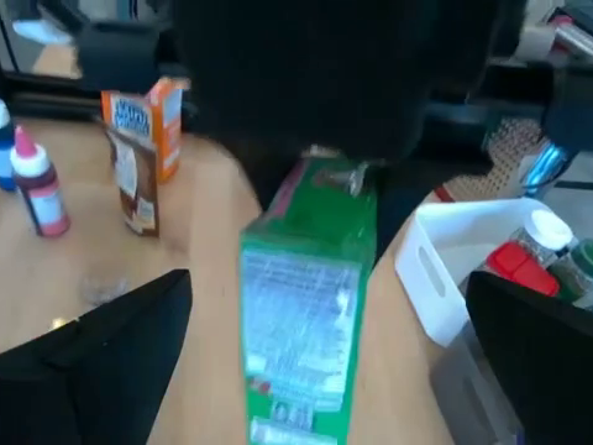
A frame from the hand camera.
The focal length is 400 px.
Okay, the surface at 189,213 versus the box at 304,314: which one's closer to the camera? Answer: The closer one is the box at 304,314.
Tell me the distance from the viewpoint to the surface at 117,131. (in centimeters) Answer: Roughly 35.5 cm.
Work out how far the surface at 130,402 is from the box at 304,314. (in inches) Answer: It's about 2.4 in.
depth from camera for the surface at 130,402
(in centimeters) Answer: Its depth is about 7.6 cm.
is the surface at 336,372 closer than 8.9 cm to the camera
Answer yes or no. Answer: No.
